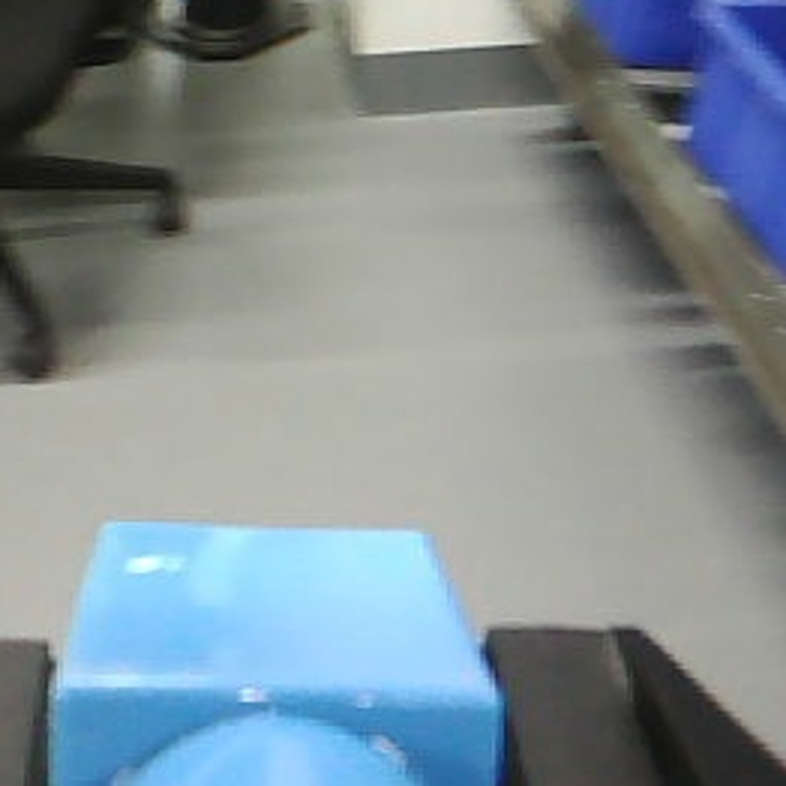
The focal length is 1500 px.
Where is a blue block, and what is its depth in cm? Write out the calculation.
Position in the image: (277, 628)
Endpoints: (55, 702), (499, 706)
Span in pixels = √((499 − 55)² + (706 − 702)²) = 444 px
Actual span ≈ 3.0 cm
Depth = focal length × actual span ÷ span in pixels = 1500 × 3.0 ÷ 444 = 10.1 cm
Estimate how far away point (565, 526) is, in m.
1.680
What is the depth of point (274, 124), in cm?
241.9
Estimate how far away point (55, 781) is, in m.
0.099
